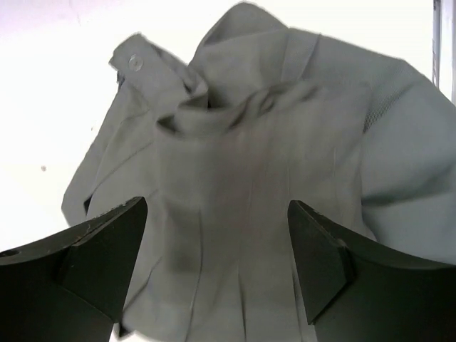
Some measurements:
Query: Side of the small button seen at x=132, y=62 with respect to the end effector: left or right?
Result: left
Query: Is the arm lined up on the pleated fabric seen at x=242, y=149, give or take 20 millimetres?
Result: no
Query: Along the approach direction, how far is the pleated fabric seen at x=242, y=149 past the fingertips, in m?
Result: around 0.069 metres
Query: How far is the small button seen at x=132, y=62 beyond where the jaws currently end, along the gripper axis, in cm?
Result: around 16.8 centimetres
